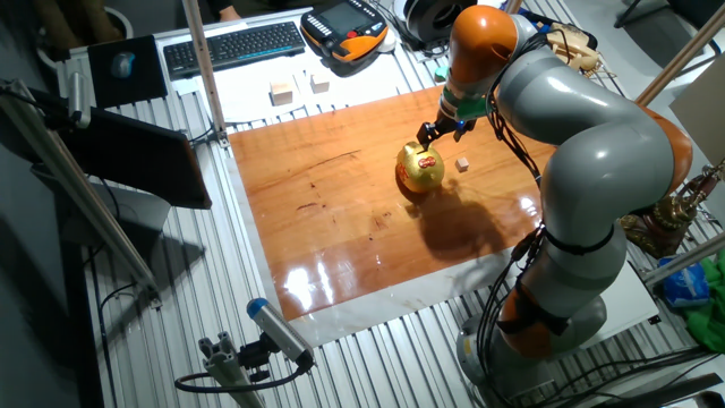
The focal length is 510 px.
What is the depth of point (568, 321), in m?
0.906
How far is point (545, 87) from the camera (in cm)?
82.4
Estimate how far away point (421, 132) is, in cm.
125.9
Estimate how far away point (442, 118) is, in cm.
121.3
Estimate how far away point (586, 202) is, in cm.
70.8
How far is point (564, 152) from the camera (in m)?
0.730
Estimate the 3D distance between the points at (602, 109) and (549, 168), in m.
0.143
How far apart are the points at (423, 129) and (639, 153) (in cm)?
61.0
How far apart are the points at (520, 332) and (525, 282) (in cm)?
9.3
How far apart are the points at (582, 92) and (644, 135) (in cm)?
13.4
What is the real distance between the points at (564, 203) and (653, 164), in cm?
12.4
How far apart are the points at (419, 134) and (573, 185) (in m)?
0.605
